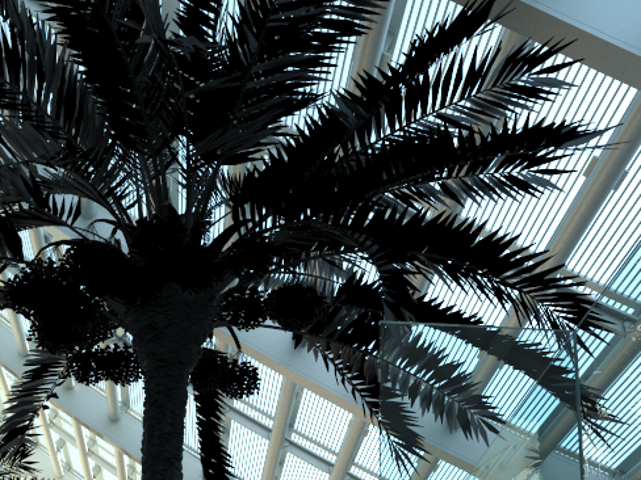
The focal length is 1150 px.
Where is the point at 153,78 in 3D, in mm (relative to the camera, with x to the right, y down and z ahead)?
(-876, -816, 6301)

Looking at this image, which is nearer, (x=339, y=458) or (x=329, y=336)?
(x=329, y=336)

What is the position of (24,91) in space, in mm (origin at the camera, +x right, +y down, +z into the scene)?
(-1523, -750, 6153)

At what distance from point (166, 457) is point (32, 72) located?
2106mm

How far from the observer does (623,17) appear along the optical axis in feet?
24.5

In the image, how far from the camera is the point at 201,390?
26.3ft

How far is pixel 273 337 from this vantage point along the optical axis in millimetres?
12924

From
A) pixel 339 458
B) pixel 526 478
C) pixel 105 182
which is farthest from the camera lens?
pixel 339 458

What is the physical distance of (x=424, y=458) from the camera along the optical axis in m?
2.85

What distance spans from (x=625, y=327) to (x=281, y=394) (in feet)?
38.0

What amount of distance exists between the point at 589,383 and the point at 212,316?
4046 millimetres

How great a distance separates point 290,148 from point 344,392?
6690 mm

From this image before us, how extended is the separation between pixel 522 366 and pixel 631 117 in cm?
547

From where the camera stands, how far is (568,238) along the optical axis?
933cm

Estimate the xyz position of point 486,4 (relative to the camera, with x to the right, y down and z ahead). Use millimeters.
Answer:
(726, -1006, 5671)

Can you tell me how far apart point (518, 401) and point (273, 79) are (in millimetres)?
3554

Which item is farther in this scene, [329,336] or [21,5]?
[329,336]

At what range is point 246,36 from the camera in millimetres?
6164

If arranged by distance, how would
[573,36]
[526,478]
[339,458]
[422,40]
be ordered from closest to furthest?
[526,478]
[422,40]
[573,36]
[339,458]

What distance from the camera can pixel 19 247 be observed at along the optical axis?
6443mm

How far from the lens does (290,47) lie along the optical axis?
6094 millimetres

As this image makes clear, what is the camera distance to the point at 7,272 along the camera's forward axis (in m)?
16.8

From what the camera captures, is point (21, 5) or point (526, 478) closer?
point (526, 478)
